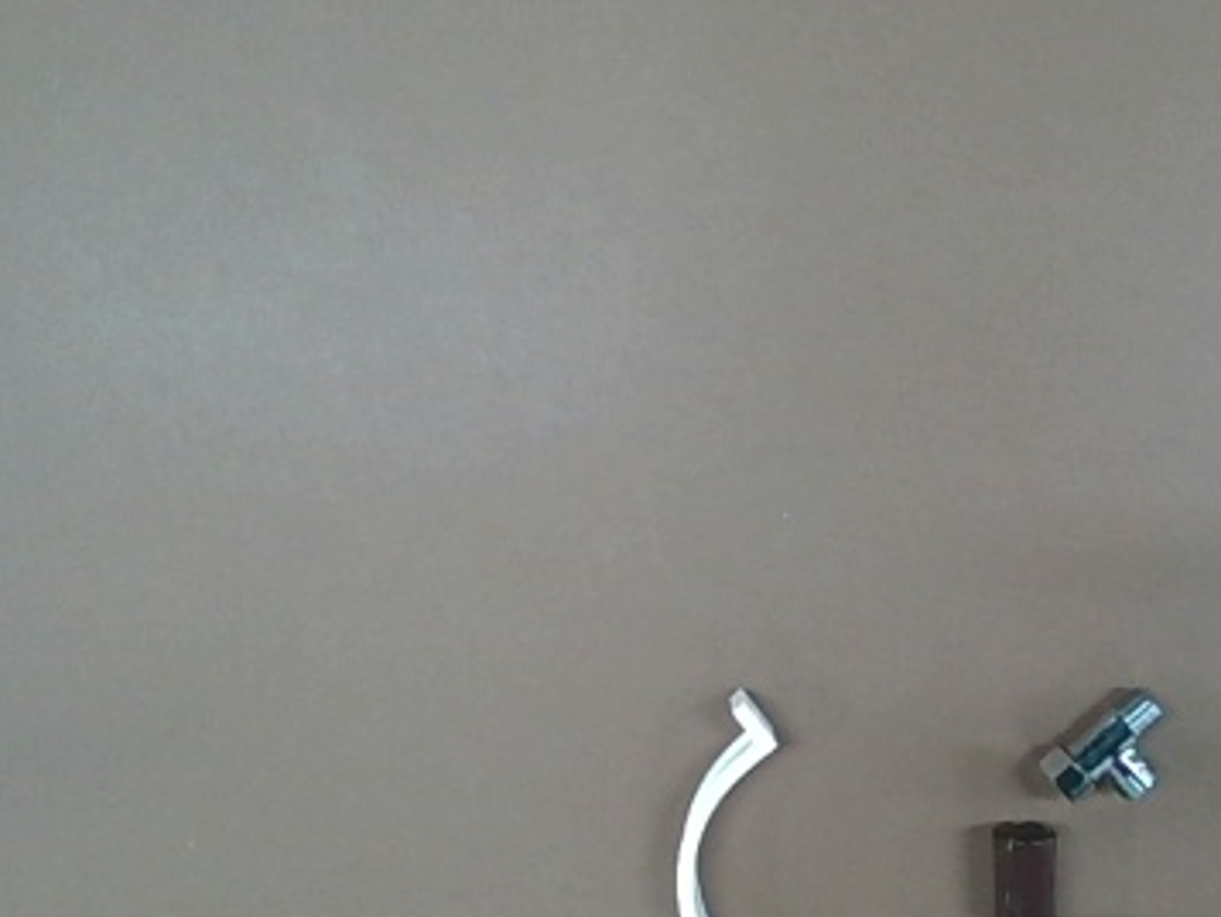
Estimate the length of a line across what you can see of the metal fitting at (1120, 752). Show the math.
Real size ≈ 5.9 cm
Endpoints: (1065, 796), (1162, 720)
Size in pixels = sqrt((1162 - 1065)^2 + (796 - 720)^2) = 123 px
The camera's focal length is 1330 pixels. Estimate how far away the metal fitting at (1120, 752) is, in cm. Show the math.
Depth = focal length * real size / size in pixels = 1330 * 5.9 / 123 = 63.8 cm
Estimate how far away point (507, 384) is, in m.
0.592
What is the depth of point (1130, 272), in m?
0.589
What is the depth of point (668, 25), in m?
0.574
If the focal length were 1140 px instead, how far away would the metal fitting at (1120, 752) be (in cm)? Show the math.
Depth = focal length * real size / size in pixels = 1140 * 5.9 / 123 = 54.7 cm
